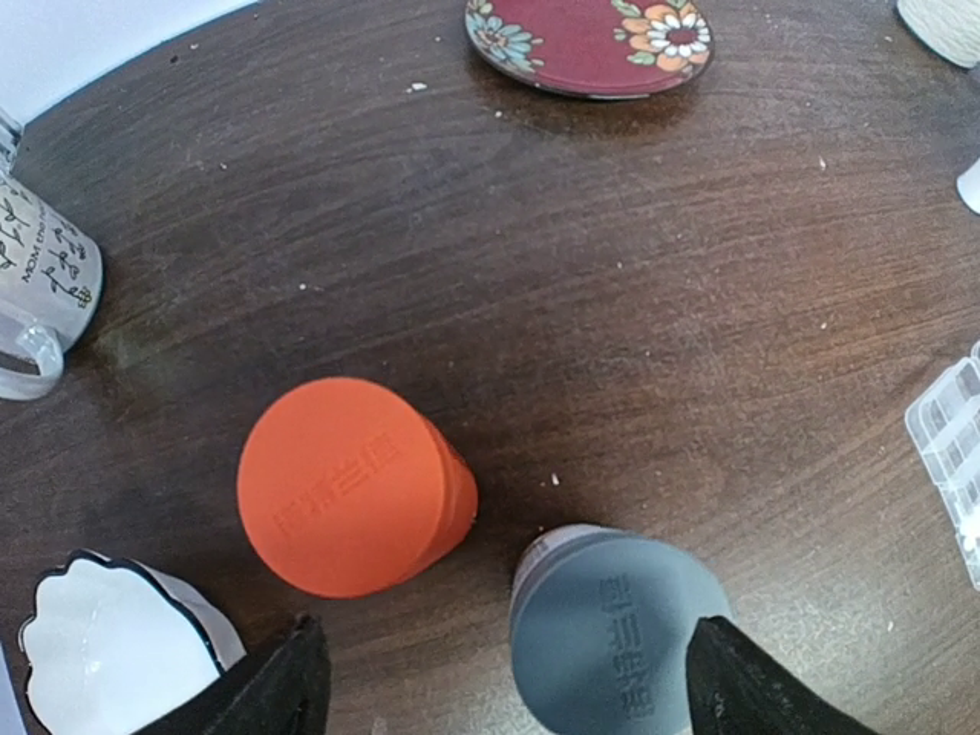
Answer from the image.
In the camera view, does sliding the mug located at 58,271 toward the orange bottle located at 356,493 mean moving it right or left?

Right

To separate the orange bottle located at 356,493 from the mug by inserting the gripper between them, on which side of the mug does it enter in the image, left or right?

Right

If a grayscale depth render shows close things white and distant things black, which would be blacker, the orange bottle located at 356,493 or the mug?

The mug

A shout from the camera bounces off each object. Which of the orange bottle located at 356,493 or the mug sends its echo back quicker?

The orange bottle

